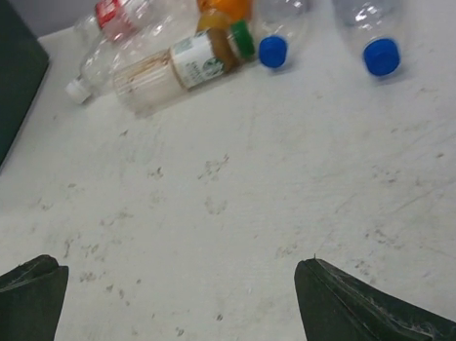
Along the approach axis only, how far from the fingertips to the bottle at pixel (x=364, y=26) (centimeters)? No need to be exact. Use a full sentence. The fingertips would come level with the bottle at pixel (x=364, y=26) after a forward move of 31 centimeters.
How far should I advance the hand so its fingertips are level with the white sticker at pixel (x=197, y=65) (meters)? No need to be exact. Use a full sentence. Moving straight along its axis, the tool tip reaches the level of the white sticker at pixel (x=197, y=65) after 0.35 meters.
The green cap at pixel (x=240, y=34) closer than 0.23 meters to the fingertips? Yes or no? no
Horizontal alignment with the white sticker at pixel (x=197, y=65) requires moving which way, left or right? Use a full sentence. The side of the gripper that the white sticker at pixel (x=197, y=65) is on is the right.
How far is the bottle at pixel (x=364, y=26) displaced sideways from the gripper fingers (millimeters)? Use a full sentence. To line the gripper up with the bottle at pixel (x=364, y=26), it needs to move 171 millimeters right.
